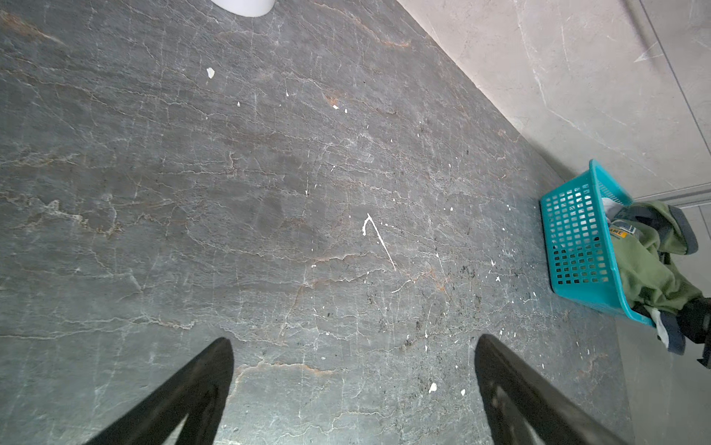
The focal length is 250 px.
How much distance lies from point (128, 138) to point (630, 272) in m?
0.76

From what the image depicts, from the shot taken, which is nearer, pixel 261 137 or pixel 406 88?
pixel 261 137

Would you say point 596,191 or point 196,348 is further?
point 596,191

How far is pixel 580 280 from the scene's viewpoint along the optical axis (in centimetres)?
43.3

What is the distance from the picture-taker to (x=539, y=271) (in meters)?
0.47

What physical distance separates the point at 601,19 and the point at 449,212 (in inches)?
15.89

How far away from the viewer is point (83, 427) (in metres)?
0.14

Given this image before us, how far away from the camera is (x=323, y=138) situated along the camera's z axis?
27.8cm

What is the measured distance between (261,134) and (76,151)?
0.418 feet

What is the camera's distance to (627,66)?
1.494ft

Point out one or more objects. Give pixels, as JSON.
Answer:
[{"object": "tape roll", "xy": [243, 6]}]

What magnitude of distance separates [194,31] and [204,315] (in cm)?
23.7

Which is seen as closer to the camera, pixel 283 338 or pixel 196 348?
pixel 196 348

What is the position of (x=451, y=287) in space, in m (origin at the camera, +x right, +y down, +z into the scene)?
(0.129, 0.091, 0.331)

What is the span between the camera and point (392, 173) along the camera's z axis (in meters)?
0.32

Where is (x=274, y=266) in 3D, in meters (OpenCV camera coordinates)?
(-0.071, 0.043, 0.219)

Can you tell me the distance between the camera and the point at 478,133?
46.8cm

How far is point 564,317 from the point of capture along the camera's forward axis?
0.48 meters
